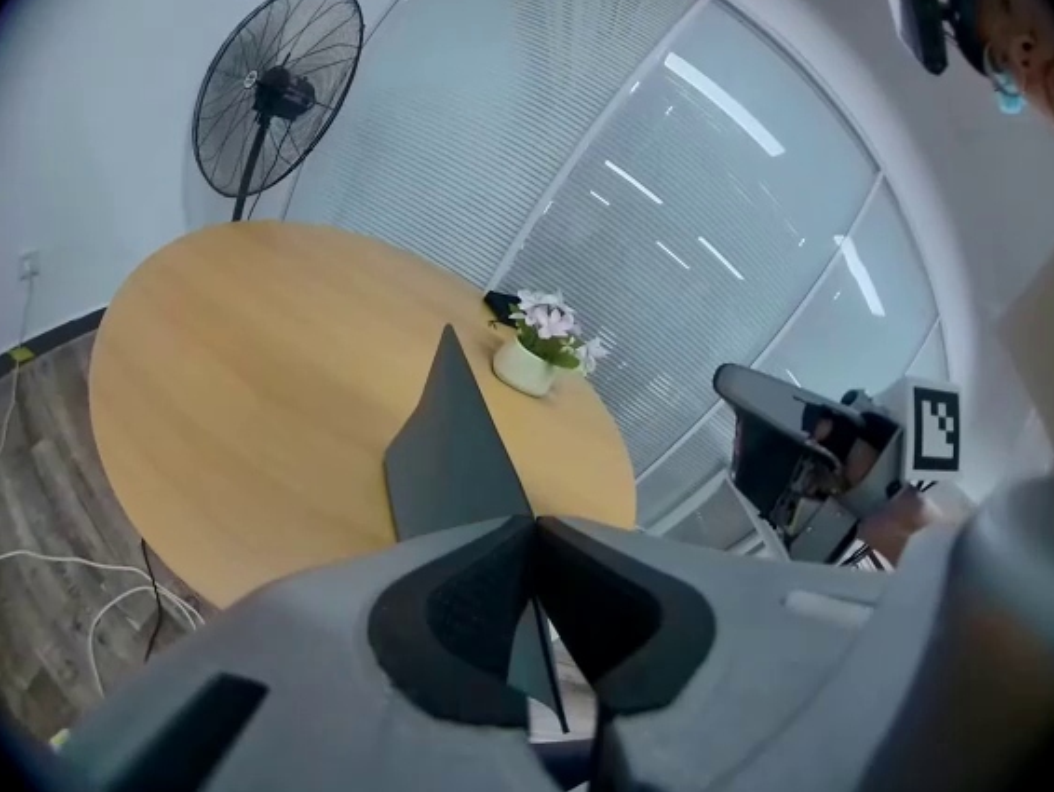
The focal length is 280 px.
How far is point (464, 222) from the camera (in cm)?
96.3
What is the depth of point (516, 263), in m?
1.007
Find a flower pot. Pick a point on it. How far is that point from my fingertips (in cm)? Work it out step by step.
Where the fingertips would meet: at (548, 507), depth ≈ 11.0 cm
Flower pot: at (516, 364), depth ≈ 51.7 cm
Ahead = object depth - fingertip depth = 51.7 - 11.0 = 40.7 cm
Right of the fingertips ≈ -3.1 cm
Down from the fingertips ≈ -7.9 cm
Total distance = √(ahead² + right² + down²) = √(40.7² + (-3.1)² + (-7.9)²) = 41.6 cm
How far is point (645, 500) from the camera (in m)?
1.419
